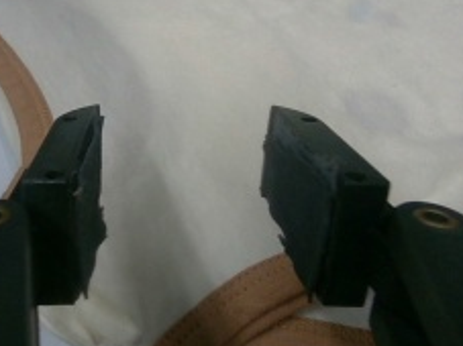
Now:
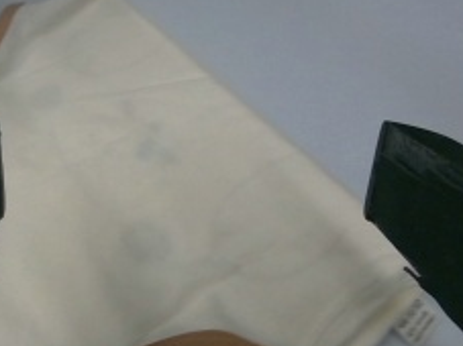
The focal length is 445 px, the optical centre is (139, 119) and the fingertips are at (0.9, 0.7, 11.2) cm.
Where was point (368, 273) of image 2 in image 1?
out of view
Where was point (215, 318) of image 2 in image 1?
out of view
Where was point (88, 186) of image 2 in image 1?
[292, 44]
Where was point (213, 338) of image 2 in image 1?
out of view
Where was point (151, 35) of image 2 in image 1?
out of view
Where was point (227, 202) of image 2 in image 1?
out of view
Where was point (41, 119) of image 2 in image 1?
out of view
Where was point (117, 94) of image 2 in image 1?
out of view
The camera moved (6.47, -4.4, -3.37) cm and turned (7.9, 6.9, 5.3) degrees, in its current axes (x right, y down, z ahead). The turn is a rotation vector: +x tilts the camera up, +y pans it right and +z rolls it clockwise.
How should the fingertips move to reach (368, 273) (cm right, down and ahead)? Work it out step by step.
In image 1: out of view, so can't triangulate
Depth by eye ≈ 19.1 cm
Right of the camera = (x − centre x) × depth ÷ focal length = (368 − 139) × 19.1 ÷ 445 = 9.8 cm
Down from the camera = (y − centre y) × depth ÷ focal length = (273 − 119) × 19.1 ÷ 445 = 6.6 cm
From the fingertips = (right, down, depth) − fingertips = (9.8, 6.6, 19.1) − (0.9, 0.7, 11.2) = (8.9, 5.9, 7.9) cm
If I closed now, would that point be between the fingertips? no
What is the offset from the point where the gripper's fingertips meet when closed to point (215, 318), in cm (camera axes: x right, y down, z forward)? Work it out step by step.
In image 1: out of view, so can't triangulate
Depth by eye ≈ 18.1 cm
Right of the camera = (x − centre x) × depth ÷ focal length = (215 − 139) × 18.1 ÷ 445 = 3.1 cm
Down from the camera = (y − centre y) × depth ÷ focal length = (318 − 119) × 18.1 ÷ 445 = 8.1 cm
From the fingertips = (right, down, depth) − fingertips = (3.1, 8.1, 18.1) − (0.9, 0.7, 11.2) = (2.2, 7.4, 6.9) cm
If I closed now, would that point be between the fingertips? no
